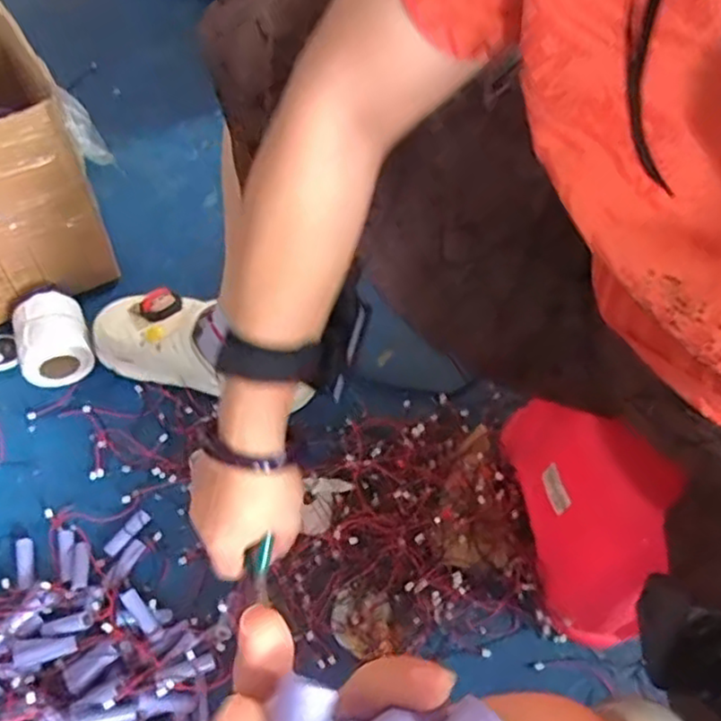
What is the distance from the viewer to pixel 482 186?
0.465 m

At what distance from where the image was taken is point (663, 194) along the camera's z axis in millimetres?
283

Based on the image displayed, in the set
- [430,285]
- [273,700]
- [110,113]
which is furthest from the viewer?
[110,113]

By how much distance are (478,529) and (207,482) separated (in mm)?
314

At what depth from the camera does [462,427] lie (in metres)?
0.773

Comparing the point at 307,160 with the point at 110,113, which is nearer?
the point at 307,160

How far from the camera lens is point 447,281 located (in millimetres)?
546

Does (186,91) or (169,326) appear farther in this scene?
(186,91)

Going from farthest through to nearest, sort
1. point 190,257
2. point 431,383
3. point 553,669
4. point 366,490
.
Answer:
1. point 190,257
2. point 431,383
3. point 366,490
4. point 553,669

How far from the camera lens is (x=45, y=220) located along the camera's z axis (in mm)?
723

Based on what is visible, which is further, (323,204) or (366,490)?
(366,490)

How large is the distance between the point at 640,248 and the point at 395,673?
0.626 ft

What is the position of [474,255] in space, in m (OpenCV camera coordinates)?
(0.082, -0.076, 0.500)

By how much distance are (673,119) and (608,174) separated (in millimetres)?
32

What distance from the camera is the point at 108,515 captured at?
688mm

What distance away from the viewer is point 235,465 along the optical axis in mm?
442

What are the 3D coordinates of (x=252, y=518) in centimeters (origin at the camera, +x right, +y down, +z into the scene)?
(-7.1, 10.4, 45.7)

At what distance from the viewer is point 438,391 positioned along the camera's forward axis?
787 millimetres

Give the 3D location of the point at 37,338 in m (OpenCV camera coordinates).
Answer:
(-0.336, -0.023, 0.725)

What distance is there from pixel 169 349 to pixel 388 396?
241mm

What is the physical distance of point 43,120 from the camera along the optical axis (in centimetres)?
64.4

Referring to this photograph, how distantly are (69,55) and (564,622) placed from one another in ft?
3.567

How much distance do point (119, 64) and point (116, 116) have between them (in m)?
0.129
